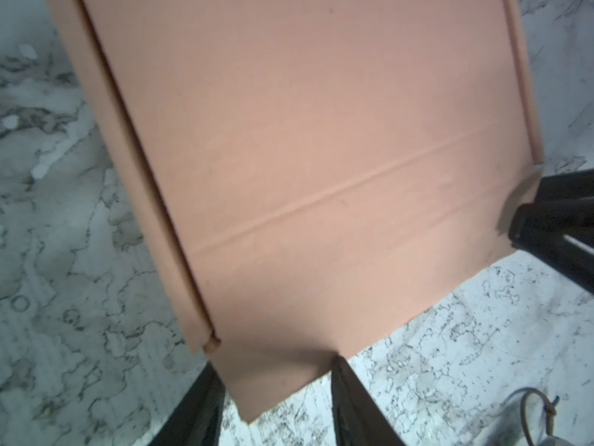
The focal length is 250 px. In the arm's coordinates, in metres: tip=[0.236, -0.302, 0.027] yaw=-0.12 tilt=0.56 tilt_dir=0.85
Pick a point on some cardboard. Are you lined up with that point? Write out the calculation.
Cardboard: pixel (333, 129)
Spot straight below the gripper: (273, 368)
Offset right in the picture ≈ 0.010 m
Offset up in the picture ≈ 0.078 m
Picture right, in the arm's axes = (cos(yaw), sin(yaw)) = (cos(-0.12), sin(-0.12)) = (0.993, -0.120)
Picture up, in the arm's axes = (-sin(yaw), cos(yaw)) = (0.120, 0.993)
Move = offset right · picture right + offset up · picture up = 0.010 · (0.993, -0.120) + 0.078 · (0.120, 0.993) = (0.019, 0.076) m
Target = tip + move = (0.236, -0.302) + (0.019, 0.076) = (0.255, -0.226) m
Length of the move = √(0.019² + 0.076²) = 0.078 m
Lined up (within 0.02 m)? 0.078 ≥ 0.02, so no
